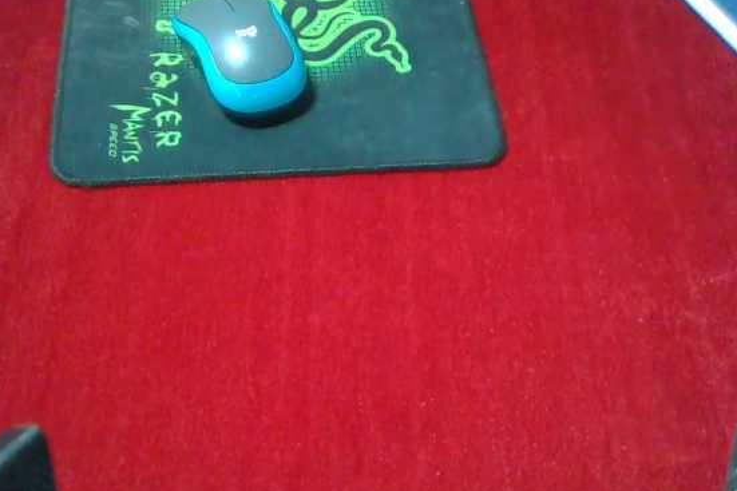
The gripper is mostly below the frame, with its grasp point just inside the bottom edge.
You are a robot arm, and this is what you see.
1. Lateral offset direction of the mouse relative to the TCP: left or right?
Horizontally, the mouse is offset from the gripper to the left.
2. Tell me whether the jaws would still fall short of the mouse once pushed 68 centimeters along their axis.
no
